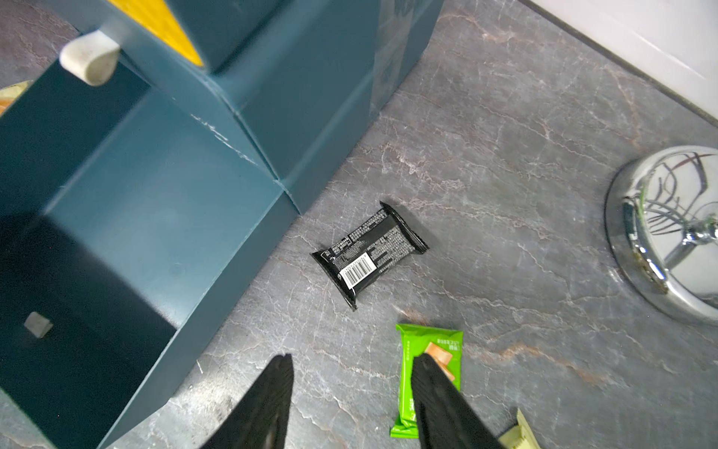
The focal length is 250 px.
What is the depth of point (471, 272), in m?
0.21
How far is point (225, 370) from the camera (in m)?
0.20
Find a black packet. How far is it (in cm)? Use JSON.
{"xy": [382, 240], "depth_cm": 20.0}
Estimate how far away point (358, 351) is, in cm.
20.0
